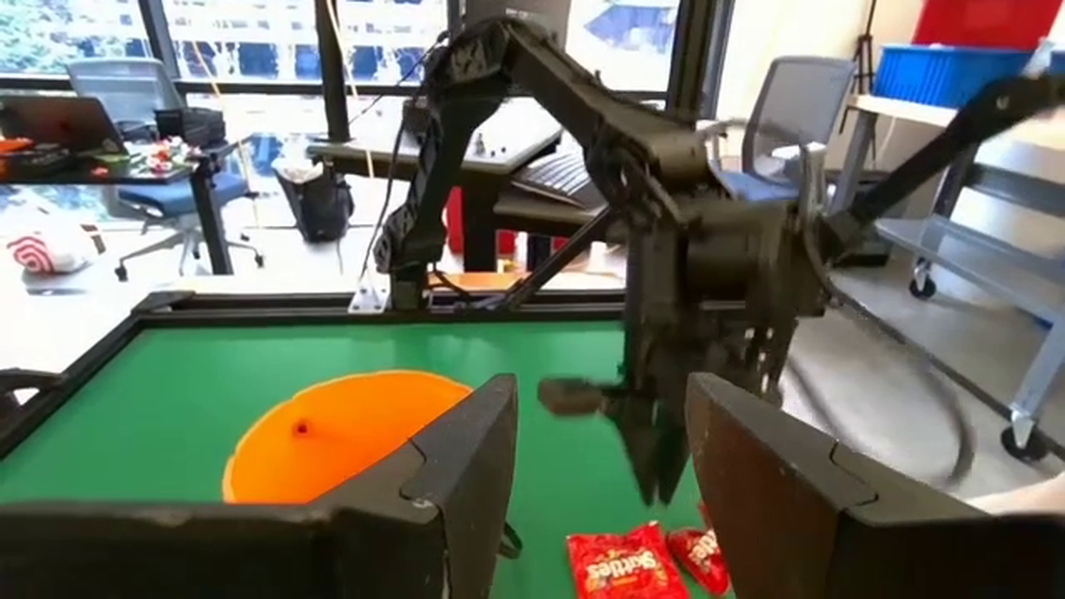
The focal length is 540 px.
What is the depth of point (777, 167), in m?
2.714
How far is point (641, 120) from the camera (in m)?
0.394
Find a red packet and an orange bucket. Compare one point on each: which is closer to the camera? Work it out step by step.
Red packet: at (623, 566), depth ≈ 42.7 cm
Orange bucket: at (326, 433), depth ≈ 38.8 cm
Compare the depths: 38.8 < 42.7
Closer: orange bucket
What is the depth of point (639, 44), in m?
3.184
